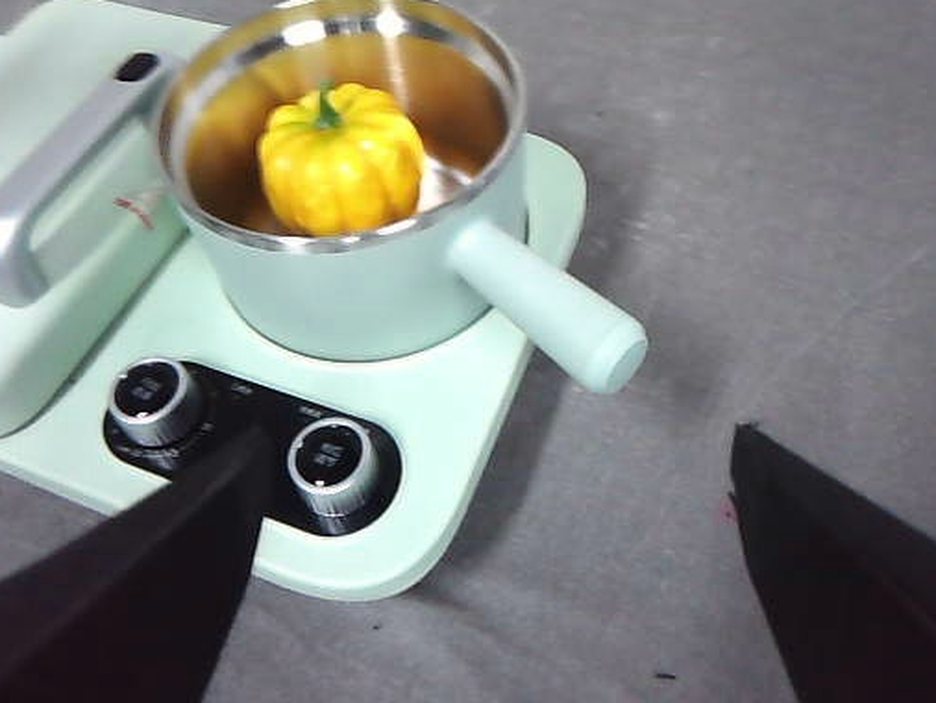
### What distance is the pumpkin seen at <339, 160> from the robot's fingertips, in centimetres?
27.9 centimetres

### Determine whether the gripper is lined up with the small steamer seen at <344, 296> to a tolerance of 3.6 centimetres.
no

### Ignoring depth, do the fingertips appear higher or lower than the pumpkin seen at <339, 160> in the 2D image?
lower

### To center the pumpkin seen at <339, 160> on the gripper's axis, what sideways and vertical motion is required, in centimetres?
7.3 centimetres to the left, 2.5 centimetres down

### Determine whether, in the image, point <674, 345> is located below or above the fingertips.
above

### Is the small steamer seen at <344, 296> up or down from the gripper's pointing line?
down

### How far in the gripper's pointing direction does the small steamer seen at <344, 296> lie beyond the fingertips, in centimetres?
20.1 centimetres

